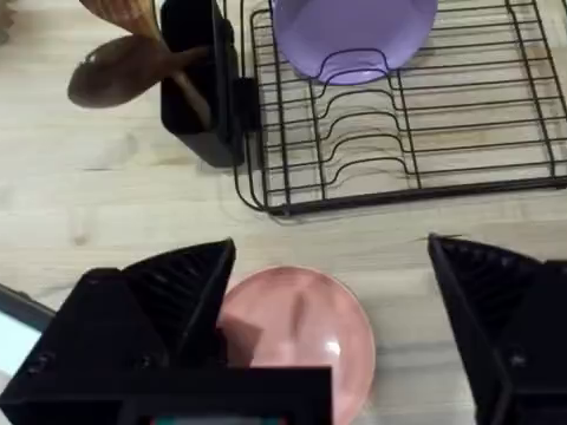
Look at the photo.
Input: Find which of the plate at x=295, y=331 and the wooden spoon at x=119, y=71 lies farther from the camera.
Output: the plate
Input: what is distance of the point at x=384, y=406 to the camera
Output: 43.1 cm
Input: i need the depth for the black utensil cup at x=197, y=82
Output: 44.2 cm
Input: Find the depth of the point at x=76, y=34.
Output: 57.8 cm
Input: quick q: the point at x=71, y=98 farther from cam than the point at x=353, y=144?
Output: no
Input: Depth-wise, which is further back, the point at x=186, y=172 or the point at x=365, y=352?
Output: the point at x=186, y=172
Input: Would the point at x=256, y=224 be more than 20 cm from the camera in this shot?
Output: yes
Input: How far is it from the wooden spoon at x=119, y=71 over to the black utensil cup at x=197, y=82?
Output: 14.4 cm
